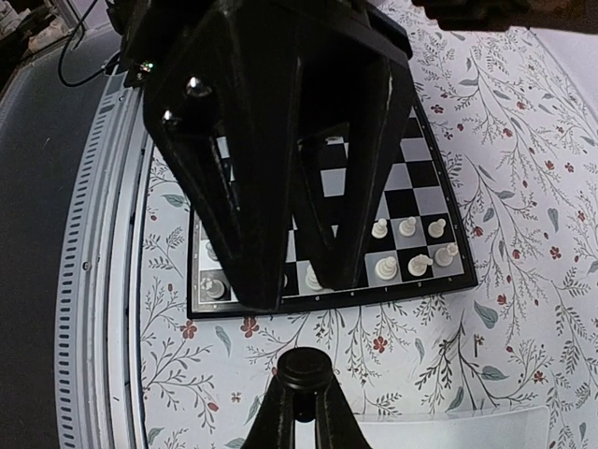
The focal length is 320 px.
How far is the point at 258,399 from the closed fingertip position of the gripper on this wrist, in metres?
0.20

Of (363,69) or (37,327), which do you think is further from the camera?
(37,327)

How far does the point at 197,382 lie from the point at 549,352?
36.4 cm

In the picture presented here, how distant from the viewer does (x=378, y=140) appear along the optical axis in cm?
9.6

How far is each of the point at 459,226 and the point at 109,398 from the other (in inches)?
16.10

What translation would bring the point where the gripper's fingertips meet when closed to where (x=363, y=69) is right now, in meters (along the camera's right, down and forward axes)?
(0.020, -0.104, 0.004)

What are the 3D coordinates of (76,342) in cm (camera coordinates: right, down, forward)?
(-25.9, 13.9, 28.6)

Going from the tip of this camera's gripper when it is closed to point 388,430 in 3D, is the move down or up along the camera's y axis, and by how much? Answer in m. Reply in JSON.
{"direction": "down", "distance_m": 0.135}

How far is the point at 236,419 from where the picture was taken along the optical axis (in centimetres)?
25.3

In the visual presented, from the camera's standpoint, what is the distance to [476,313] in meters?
0.27

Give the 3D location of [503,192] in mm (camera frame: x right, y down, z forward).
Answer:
(239, -35, 323)

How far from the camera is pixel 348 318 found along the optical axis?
0.935 ft

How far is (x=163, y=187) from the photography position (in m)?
0.36

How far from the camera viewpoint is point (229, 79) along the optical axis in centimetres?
6.4

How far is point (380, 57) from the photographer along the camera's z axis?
0.304 ft

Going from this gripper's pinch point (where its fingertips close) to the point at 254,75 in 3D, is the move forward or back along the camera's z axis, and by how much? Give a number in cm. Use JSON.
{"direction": "back", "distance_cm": 3.1}

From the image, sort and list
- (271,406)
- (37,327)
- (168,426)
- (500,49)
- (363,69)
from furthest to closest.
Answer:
(500,49), (37,327), (168,426), (363,69), (271,406)

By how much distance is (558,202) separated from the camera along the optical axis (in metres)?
0.31

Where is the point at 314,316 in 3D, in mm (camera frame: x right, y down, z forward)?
(13, 88, 288)

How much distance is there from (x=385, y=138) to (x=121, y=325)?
0.33m

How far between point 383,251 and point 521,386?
8.17 inches

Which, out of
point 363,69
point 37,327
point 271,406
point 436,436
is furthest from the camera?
point 37,327

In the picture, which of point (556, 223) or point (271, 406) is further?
point (556, 223)

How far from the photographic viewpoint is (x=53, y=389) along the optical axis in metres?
0.26

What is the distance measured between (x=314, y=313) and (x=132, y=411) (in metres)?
0.22

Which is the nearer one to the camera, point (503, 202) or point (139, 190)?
point (503, 202)

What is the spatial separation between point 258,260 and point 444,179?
0.29 meters
